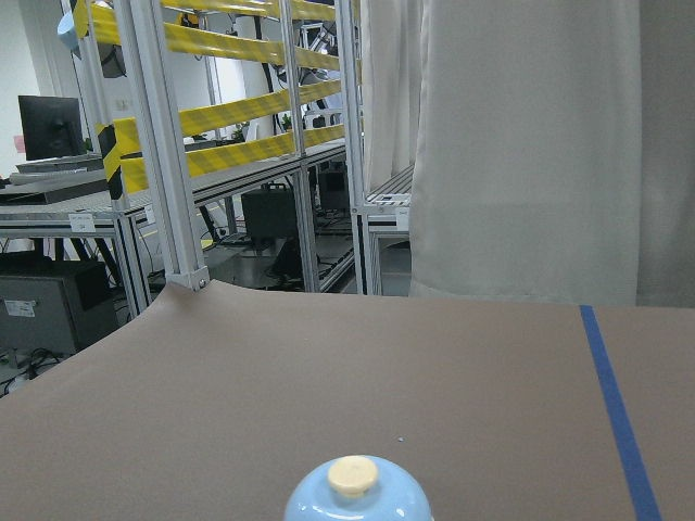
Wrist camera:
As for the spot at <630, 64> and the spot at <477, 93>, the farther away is the spot at <477, 93>.
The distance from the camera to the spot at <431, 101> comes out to 98 cm.
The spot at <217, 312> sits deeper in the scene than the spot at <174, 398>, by 14 cm.
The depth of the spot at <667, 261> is 95 cm.
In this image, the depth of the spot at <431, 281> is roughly 108 cm.
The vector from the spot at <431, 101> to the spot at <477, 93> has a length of 9 cm.
